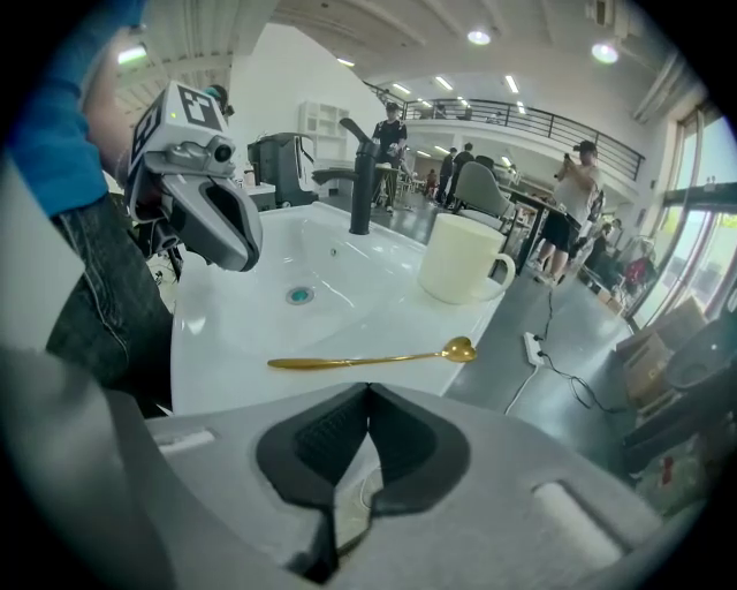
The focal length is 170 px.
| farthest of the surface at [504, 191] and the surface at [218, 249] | The surface at [504, 191] |
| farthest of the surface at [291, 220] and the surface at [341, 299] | The surface at [291, 220] |
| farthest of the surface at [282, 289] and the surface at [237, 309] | The surface at [282, 289] |
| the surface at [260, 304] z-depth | 31 cm |
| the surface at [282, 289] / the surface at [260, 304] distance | 6 cm |
